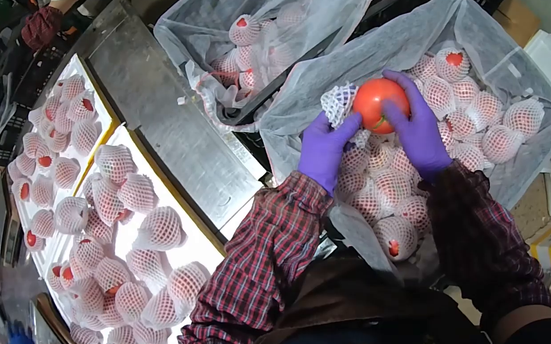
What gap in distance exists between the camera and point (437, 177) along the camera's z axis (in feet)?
0.97

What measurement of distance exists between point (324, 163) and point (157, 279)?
0.40m

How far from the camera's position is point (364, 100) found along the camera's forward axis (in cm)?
33.2

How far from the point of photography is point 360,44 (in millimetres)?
375

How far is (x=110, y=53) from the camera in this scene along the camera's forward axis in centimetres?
72.9

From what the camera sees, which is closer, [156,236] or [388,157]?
[156,236]

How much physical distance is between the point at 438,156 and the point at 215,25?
1.942ft

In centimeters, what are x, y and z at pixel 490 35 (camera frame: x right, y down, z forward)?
(39.6, -27.7, 35.5)

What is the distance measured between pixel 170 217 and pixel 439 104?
1.993ft

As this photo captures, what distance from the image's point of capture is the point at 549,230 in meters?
0.94

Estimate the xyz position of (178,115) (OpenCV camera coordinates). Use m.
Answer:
(-0.229, -0.130, 0.600)

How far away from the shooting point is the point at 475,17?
14.33 inches

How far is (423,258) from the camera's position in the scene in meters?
0.35

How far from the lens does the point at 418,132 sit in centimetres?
29.8

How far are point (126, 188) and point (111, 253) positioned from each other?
201 mm

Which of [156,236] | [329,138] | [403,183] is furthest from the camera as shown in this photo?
[403,183]

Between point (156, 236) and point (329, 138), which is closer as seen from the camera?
point (329, 138)

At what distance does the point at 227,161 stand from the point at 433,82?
1.587ft

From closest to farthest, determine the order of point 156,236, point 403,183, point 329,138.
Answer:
point 329,138 < point 156,236 < point 403,183

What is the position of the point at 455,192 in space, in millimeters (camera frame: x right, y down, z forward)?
(214, 25, 277)

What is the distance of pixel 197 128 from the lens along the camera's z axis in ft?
1.91

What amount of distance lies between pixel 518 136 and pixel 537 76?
131mm
